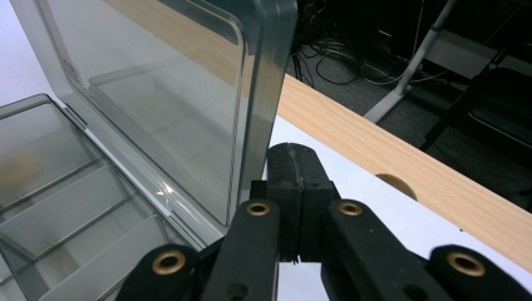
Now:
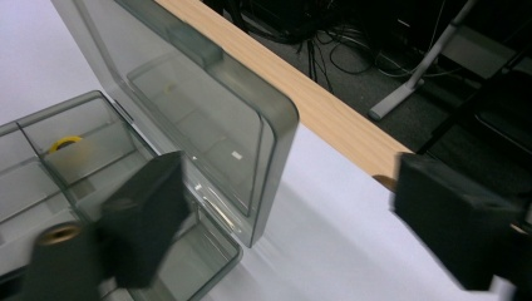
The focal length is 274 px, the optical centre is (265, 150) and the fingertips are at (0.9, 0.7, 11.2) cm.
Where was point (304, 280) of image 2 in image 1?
out of view
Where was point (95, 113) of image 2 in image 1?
[41, 121]
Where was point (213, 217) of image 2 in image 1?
[184, 237]
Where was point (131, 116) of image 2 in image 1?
[85, 121]
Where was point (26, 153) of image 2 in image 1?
out of view
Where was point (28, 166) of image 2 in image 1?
out of view
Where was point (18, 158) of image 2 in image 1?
out of view
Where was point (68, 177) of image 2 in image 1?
[4, 199]
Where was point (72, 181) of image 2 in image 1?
[9, 203]
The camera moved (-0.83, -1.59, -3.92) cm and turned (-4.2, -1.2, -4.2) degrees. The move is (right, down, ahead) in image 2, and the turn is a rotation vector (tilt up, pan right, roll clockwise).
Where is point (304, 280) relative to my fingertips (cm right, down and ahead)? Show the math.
In image 1: out of view, so can't triangulate
Depth by eye: about 21.4 cm
Right of the camera: about 3.1 cm
Down from the camera: about 10.3 cm
From the fingertips = (right, down, depth) - fingertips = (3.1, 10.3, 21.4) - (0.9, 0.7, 11.2) = (2.2, 9.6, 10.2) cm
Is that point where the fingertips would close? no
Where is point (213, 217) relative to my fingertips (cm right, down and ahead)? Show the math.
In image 1: (184, 237)
Lens distortion: small
With the camera's turn undone = (184, 237) rotated by (4.2, 1.2, 4.2) degrees = (186, 209)
Shift in x = 186 - 213 = -27 px
Pixels from centre = 186 - 265 = -79 px
Depth = (focal length * move right - pixels from centre * move ahead) / shift = (274 * (-0.83) - (-79) * (-3.92)) / (-27) = (-227.42 - 309.68) / (-27) = -537.1 / (-27) = 19.9 cm
Right of the camera = (x - centre x) * depth / focal length = (213 - 265) * 19.9 / 274 = -3.8 cm
Down from the camera = (y - centre y) * depth / focal length = (217 - 150) * 19.9 / 274 = 4.9 cm
From the fingertips = (right, down, depth) - fingertips = (-3.8, 4.9, 19.9) - (0.9, 0.7, 11.2) = (-4.7, 4.2, 8.7) cm
Is that point where the fingertips would close? no
